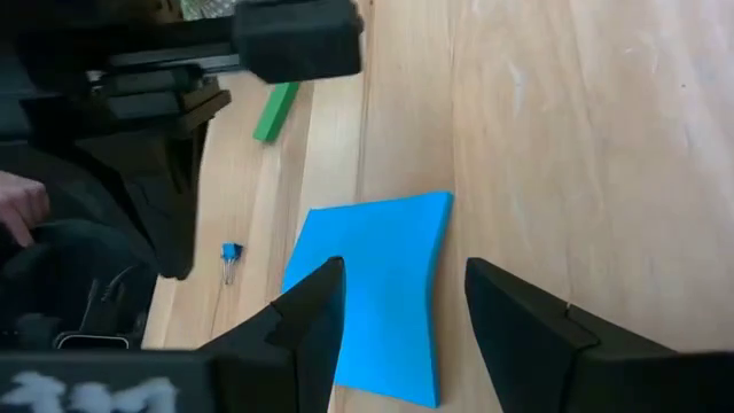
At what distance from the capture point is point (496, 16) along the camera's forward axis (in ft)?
0.471

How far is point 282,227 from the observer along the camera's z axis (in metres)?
0.201

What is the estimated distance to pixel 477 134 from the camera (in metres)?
0.135

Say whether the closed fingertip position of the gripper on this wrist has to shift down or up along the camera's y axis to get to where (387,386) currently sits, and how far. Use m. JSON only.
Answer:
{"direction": "down", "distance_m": 0.043}

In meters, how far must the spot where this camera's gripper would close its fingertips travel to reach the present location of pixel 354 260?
0.050

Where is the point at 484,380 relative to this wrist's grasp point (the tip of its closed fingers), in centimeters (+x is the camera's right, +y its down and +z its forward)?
(2.4, 3.3, 0.2)

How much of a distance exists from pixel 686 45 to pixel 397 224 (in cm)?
10.2

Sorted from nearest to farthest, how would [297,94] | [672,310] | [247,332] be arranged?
[247,332] → [672,310] → [297,94]

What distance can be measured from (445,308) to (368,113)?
0.329 feet

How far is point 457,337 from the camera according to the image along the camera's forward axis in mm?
121

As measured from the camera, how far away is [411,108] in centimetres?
16.2

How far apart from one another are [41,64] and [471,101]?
0.134m

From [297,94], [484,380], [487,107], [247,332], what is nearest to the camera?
[247,332]

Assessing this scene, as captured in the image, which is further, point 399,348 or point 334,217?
point 334,217

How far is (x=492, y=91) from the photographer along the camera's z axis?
0.136 meters

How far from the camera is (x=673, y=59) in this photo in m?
0.099

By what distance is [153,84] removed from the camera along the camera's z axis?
11.0 cm

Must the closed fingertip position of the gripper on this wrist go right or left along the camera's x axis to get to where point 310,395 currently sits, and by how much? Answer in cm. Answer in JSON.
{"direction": "left", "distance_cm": 2.1}

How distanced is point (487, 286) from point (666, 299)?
1.68 inches

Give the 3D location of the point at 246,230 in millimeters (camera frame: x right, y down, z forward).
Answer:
(-76, 13, 229)

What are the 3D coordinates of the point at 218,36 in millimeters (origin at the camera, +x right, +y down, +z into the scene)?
(-44, -50, 107)

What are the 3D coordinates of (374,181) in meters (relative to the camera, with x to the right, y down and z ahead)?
(0.002, -0.012, 0.164)

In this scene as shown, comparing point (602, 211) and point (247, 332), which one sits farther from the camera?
point (602, 211)

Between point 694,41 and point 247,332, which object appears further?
point 694,41

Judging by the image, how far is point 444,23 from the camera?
0.161m

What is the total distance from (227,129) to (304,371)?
0.268 metres

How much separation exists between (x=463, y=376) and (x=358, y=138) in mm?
113
